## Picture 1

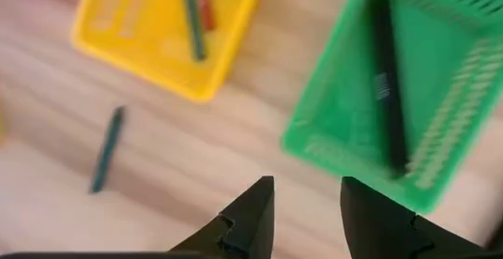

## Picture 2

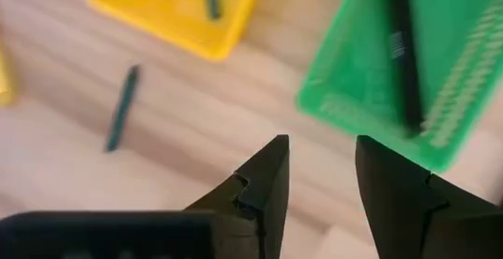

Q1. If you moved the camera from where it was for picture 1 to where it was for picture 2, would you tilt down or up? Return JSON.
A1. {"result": "down"}

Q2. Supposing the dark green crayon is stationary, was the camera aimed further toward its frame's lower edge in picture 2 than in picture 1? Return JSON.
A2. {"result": "yes"}

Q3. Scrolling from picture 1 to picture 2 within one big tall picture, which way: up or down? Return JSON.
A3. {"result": "down"}

